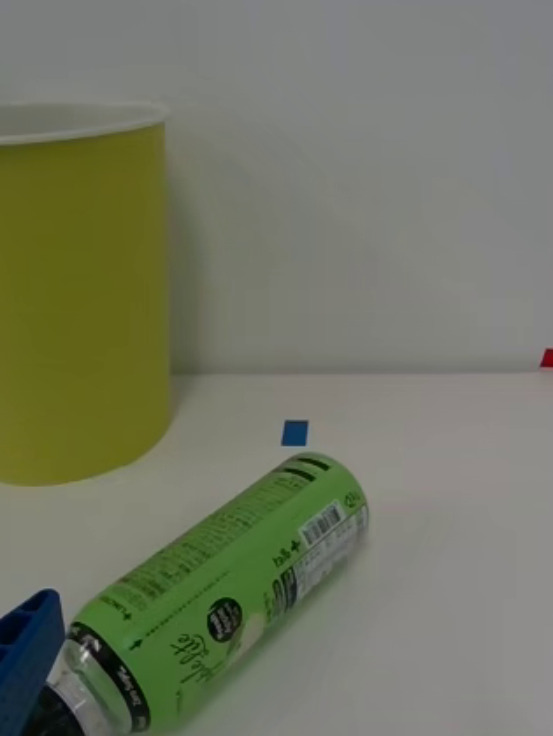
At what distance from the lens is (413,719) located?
11.90 inches

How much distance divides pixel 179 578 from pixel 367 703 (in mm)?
106

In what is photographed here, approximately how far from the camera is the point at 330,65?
516 mm

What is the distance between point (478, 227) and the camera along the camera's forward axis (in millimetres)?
563

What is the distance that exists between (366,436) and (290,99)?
0.26m

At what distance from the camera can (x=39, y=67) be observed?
0.53 meters

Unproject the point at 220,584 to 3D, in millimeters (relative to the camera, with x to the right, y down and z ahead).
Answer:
(-25, 98, 309)

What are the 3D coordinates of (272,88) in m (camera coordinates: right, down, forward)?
(-0.002, -0.207, 0.525)

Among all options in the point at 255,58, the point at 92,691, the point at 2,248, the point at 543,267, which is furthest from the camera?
the point at 543,267

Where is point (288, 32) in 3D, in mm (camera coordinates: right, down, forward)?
(9, -240, 508)

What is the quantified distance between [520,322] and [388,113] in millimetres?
211

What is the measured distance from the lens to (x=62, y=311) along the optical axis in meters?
0.42

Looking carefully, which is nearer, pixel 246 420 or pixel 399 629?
pixel 399 629

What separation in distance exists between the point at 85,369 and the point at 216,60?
0.25 m

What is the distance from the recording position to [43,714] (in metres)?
0.27

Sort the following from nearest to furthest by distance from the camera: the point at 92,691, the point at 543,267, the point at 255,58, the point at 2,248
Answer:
the point at 92,691
the point at 2,248
the point at 255,58
the point at 543,267

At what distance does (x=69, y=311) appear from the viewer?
0.42m

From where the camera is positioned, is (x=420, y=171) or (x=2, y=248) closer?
(x=2, y=248)

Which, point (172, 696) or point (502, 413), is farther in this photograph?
point (502, 413)

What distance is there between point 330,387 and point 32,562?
288mm

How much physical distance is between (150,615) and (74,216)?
0.23m

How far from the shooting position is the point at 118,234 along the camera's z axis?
42.5cm

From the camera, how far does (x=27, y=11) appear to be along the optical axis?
20.19 inches
